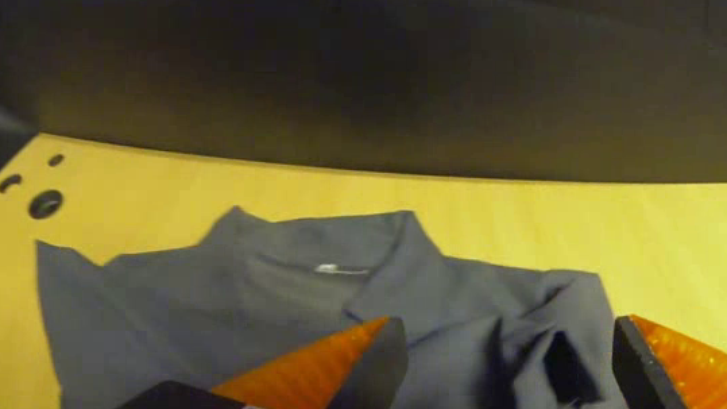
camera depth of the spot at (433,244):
37.3 cm
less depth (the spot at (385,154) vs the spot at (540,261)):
The spot at (540,261)
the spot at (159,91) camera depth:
38.5 cm
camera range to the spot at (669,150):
37.0 cm
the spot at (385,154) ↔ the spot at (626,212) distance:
26.7 cm
